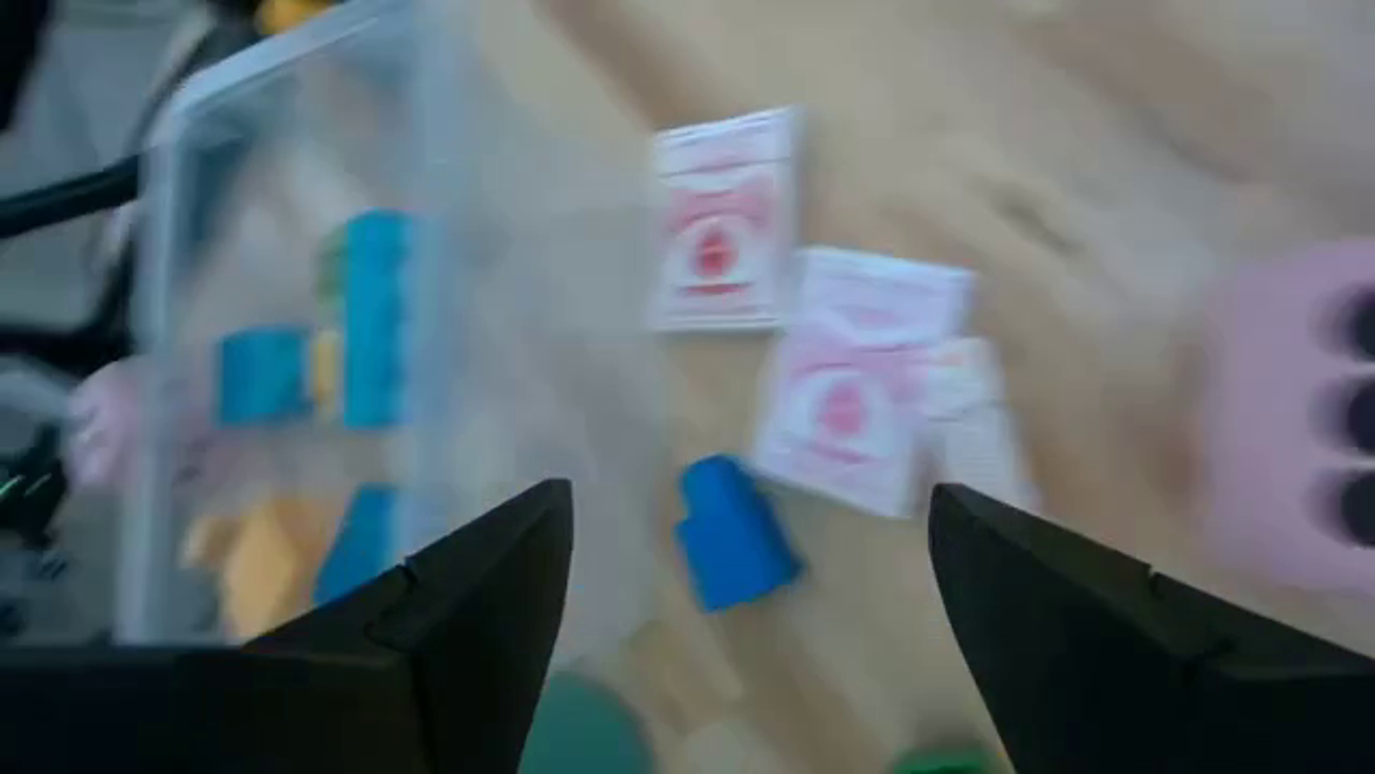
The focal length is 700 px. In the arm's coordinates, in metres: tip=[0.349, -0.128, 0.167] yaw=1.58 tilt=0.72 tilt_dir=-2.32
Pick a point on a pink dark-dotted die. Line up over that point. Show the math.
Pink dark-dotted die: at (1300, 420)
Spot straight below the gripper: (974, 483)
Gap right in the picture: about 0.082 m
Gap up in the picture: about 0.016 m
Picture right, in the arm's axes = (cos(yaw), sin(yaw)) = (cos(1.58), sin(1.58)) = (-0.009, 1.000)
Picture up, in the arm's axes = (-sin(yaw), cos(yaw)) = (-1.000, -0.009)
Move = gap right * picture right + gap up * picture up = 0.082 * (-0.009, 1.000) + 0.016 * (-1.000, -0.009) = (-0.017, 0.082) m
New position = tip + move = (0.349, -0.128) + (-0.017, 0.082) = (0.332, -0.046) m
Length of the move = sqrt((-0.017)^2 + 0.082^2) = 0.084 m
Lined up already (within 0.02 m)? 0.084 >= 0.02, so no
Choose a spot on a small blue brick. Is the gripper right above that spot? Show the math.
Small blue brick: at (733, 527)
Spot straight below the gripper: (974, 483)
Gap right in the picture: about -0.085 m
Gap up in the picture: about -0.017 m
Picture right, in the arm's axes = (cos(yaw), sin(yaw)) = (cos(1.58), sin(1.58)) = (-0.009, 1.000)
Picture up, in the arm's axes = (-sin(yaw), cos(yaw)) = (-1.000, -0.009)
Move = gap right * picture right + gap up * picture up = -0.085 * (-0.009, 1.000) + (-0.017) * (-1.000, -0.009) = (0.018, -0.085) m
New position = tip + move = (0.349, -0.128) + (0.018, -0.085) = (0.367, -0.213) m
Length of the move = sqrt(0.018^2 + (-0.085)^2) = 0.087 m
Lined up (within 0.02 m)? 0.087 >= 0.02, so no
